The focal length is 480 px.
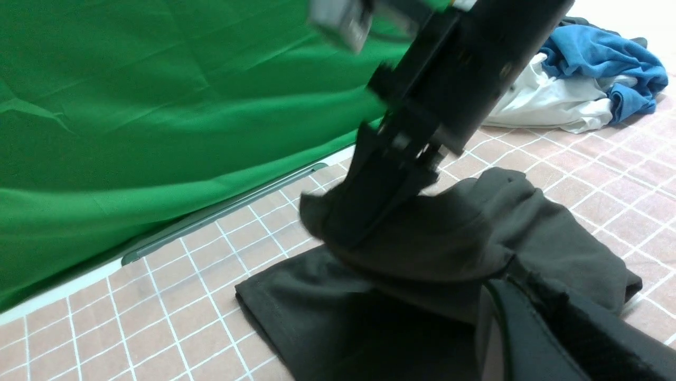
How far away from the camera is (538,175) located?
59.5 centimetres

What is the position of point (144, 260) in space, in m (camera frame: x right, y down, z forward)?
(-0.242, 0.080, 0.593)

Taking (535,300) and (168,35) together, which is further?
(168,35)

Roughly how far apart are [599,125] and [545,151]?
8.6 centimetres

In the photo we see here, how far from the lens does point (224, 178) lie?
2.096ft

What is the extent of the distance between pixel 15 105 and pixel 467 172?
518 millimetres

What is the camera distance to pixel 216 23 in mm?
552

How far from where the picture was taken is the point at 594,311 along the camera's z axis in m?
0.099

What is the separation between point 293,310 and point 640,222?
1.243 feet

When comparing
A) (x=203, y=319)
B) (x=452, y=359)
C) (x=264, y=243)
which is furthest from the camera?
(x=264, y=243)

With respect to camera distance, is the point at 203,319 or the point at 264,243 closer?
the point at 203,319

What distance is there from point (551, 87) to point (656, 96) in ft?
0.553

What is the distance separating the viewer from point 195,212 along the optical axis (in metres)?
0.642

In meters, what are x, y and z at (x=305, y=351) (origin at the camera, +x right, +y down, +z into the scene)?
(-0.032, 0.146, 0.449)

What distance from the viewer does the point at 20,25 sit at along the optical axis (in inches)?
18.10

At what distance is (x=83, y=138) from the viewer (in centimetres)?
53.1

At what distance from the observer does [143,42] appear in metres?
0.521

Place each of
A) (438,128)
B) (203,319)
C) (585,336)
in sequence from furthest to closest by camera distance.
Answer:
(203,319) > (438,128) > (585,336)

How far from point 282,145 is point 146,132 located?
17.8 cm

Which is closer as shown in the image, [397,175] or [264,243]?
[397,175]

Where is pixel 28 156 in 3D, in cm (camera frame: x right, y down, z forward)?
(-33.2, -4.2, 51.0)

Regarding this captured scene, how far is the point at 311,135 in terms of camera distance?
0.679 m

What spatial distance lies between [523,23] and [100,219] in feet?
1.690
